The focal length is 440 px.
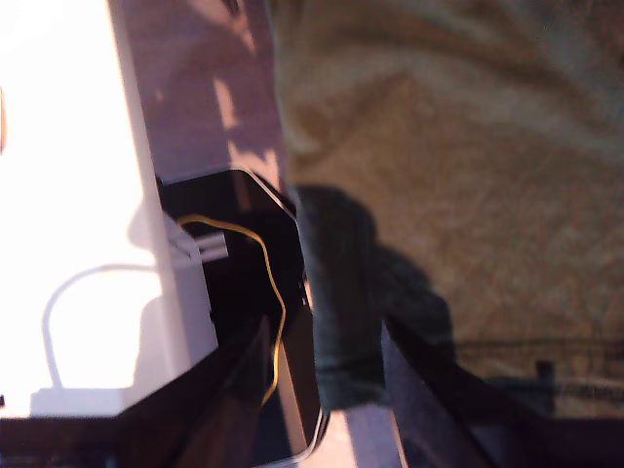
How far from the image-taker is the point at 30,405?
0.569ft

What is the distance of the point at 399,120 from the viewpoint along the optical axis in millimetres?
191

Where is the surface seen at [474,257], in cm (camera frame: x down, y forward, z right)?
(1.0, 18.1, 6.4)

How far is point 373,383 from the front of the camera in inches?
6.87

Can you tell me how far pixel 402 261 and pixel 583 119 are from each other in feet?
0.321

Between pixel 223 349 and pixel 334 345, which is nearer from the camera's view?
pixel 223 349

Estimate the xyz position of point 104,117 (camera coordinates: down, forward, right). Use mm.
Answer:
(-48, 184, -88)

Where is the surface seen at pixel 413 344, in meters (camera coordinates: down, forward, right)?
(0.027, 0.109, 0.023)

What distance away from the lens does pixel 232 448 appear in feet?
0.314

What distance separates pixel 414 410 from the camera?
3.96 inches

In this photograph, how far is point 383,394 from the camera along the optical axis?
17.4cm

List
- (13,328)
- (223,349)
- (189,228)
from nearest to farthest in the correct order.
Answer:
(223,349), (13,328), (189,228)

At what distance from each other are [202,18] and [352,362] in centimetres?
102.9

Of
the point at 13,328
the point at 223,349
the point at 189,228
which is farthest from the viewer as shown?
the point at 189,228

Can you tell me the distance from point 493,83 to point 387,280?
9.6 centimetres

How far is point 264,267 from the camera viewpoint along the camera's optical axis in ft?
2.698

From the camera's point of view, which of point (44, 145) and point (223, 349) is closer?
point (223, 349)

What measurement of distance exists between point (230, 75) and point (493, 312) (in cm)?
93.1

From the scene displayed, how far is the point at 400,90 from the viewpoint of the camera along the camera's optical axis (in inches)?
7.60

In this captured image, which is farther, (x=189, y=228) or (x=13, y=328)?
(x=189, y=228)

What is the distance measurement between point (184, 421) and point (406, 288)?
12.1 cm

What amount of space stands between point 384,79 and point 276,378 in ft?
2.235

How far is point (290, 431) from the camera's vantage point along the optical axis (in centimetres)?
77.1
